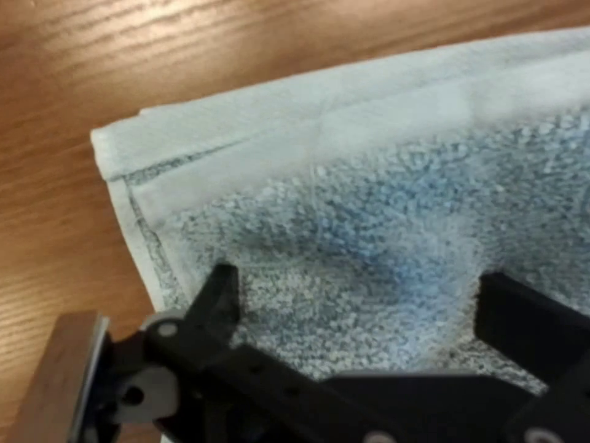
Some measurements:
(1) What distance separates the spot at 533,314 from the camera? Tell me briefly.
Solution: Approximately 12.7 cm.
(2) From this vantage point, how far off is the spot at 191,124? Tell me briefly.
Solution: The spot at 191,124 sits about 15.0 cm away.
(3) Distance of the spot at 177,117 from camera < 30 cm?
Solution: yep
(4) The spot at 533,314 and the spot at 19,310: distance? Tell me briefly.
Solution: It's about 17.8 cm.
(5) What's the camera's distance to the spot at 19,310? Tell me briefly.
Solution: The camera is 17.1 cm from the spot at 19,310.
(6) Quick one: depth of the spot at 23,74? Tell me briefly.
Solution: 15.3 cm or so.
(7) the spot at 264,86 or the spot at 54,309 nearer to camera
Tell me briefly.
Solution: the spot at 264,86
